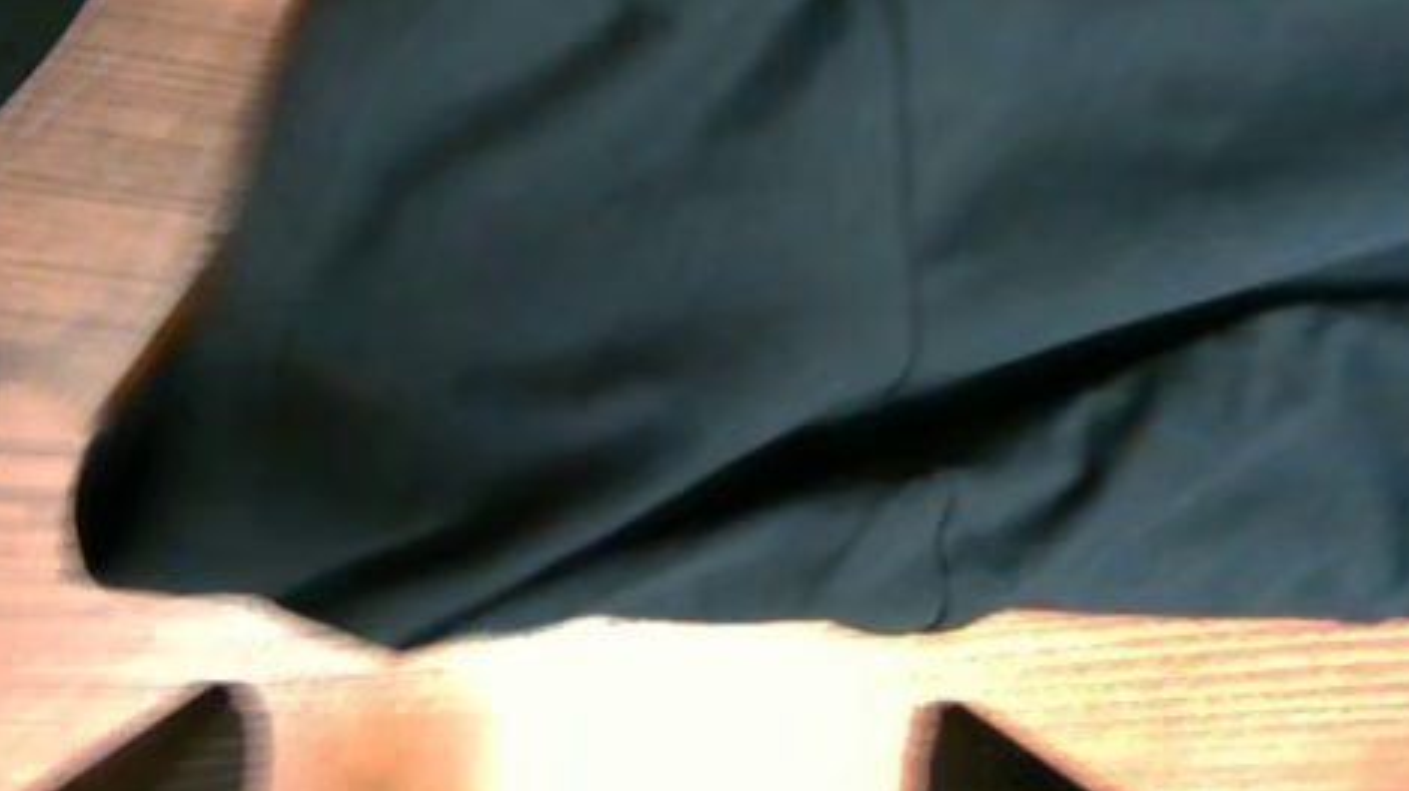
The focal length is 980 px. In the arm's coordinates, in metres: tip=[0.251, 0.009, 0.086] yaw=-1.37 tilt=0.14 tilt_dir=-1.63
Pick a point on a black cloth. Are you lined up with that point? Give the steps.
Black cloth: pixel (897, 274)
Going straight down, the gripper lands at: (518, 335)
Gap right in the picture ≈ 0.070 m
Gap up in the picture ≈ 0.009 m
Picture right, in the arm's axes = (cos(yaw), sin(yaw)) = (cos(-1.37), sin(-1.37)) = (0.199, -0.980)
Picture up, in the arm's axes = (-sin(yaw), cos(yaw)) = (0.980, 0.199)
Move = gap right × picture right + gap up × picture up = 0.070 × (0.199, -0.980) + 0.009 × (0.980, 0.199) = (0.023, -0.067) m
Goal = tip + move = (0.251, 0.009) + (0.023, -0.067) = (0.274, -0.058) m
Distance to move = √(0.023² + (-0.067)²) = 0.071 m
Lined up (within 0.02 m)? 0.071 ≥ 0.02, so no
